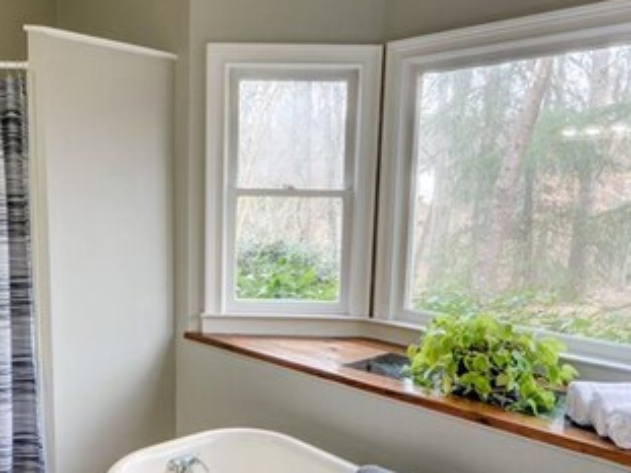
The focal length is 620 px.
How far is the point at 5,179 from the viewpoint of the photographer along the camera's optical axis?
235 centimetres

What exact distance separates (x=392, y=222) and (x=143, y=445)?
1523 mm

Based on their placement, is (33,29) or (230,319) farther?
(230,319)

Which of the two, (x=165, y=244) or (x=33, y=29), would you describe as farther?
(x=165, y=244)

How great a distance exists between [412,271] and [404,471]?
882 millimetres

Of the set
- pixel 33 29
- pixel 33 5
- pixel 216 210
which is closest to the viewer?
pixel 33 29

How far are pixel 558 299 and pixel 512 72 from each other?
32.7 inches

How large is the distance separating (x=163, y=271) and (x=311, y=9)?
128 cm

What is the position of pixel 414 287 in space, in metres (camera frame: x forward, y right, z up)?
(2.63, 0.41, -0.22)

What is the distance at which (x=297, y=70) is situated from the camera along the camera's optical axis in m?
2.68

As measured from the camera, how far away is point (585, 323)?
7.17 ft

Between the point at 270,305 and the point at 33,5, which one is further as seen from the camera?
the point at 33,5

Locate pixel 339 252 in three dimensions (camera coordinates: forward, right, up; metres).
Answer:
(2.74, 0.10, -0.08)

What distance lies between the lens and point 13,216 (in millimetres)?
2396

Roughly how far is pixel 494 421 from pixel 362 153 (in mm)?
1305

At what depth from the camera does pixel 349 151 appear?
8.91ft

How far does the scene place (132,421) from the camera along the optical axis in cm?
270

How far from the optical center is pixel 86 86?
2.46 metres

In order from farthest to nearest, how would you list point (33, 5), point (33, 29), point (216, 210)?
point (33, 5) → point (216, 210) → point (33, 29)

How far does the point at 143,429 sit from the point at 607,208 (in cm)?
209

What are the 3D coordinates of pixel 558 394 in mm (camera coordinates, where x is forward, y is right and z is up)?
(2039, 777, -516)

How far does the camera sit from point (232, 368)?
8.45ft

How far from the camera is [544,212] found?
2277 millimetres
